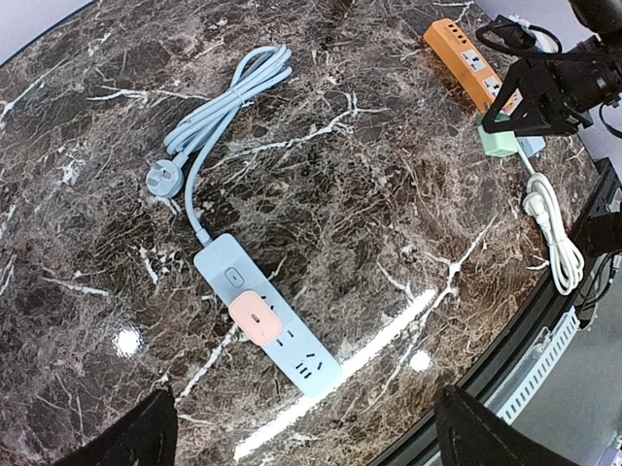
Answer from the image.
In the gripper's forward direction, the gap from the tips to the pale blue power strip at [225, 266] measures 192 millimetres.
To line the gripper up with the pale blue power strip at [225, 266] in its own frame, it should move 72 millimetres to the left and 58 millimetres down.
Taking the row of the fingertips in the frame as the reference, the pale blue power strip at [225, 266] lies above it.
